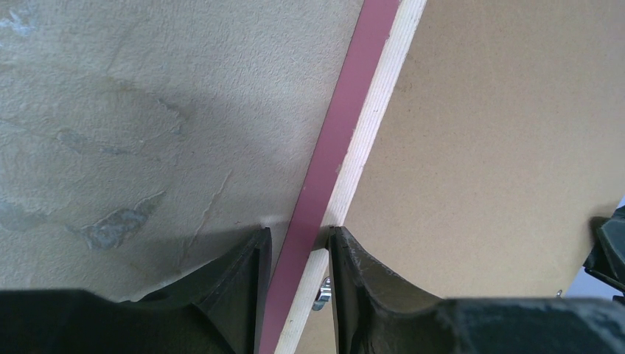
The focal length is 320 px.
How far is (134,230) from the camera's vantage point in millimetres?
115

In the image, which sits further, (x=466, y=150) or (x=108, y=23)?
(x=466, y=150)

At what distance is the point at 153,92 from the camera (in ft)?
0.332

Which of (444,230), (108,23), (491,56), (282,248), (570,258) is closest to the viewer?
(108,23)

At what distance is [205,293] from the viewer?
7.5 cm

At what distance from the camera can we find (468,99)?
0.199m

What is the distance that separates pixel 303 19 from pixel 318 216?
84mm

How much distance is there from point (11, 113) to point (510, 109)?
266mm

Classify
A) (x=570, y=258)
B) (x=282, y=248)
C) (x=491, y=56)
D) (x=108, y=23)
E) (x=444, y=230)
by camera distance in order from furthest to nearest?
(x=570, y=258) > (x=444, y=230) > (x=491, y=56) > (x=282, y=248) > (x=108, y=23)

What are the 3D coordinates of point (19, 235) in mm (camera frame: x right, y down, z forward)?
(-90, 17, 95)

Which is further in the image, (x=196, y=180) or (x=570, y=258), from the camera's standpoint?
(x=570, y=258)

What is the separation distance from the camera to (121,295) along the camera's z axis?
121 millimetres

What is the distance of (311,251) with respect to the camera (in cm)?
15.0

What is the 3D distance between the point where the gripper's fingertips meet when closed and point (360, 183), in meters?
0.049

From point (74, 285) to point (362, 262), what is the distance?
100 mm

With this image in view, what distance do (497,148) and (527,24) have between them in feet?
0.278

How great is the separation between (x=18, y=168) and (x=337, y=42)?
118 mm

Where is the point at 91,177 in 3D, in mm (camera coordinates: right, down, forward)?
(-72, -1, 100)

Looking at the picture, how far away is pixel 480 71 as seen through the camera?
19.7 cm

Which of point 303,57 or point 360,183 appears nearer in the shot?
point 303,57

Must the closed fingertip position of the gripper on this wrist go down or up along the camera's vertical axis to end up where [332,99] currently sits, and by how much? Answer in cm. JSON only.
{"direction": "up", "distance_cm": 6.1}

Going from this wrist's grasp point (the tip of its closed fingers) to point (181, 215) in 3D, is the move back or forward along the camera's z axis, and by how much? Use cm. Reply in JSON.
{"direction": "back", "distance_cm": 2.5}

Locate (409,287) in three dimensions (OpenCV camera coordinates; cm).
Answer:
(2.3, 2.7, 7.9)

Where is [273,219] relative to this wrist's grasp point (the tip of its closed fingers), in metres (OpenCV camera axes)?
(-0.013, -0.006, 0.005)

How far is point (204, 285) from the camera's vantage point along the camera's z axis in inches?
3.19

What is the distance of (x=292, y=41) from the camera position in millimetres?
123

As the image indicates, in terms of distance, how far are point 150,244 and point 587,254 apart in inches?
17.60
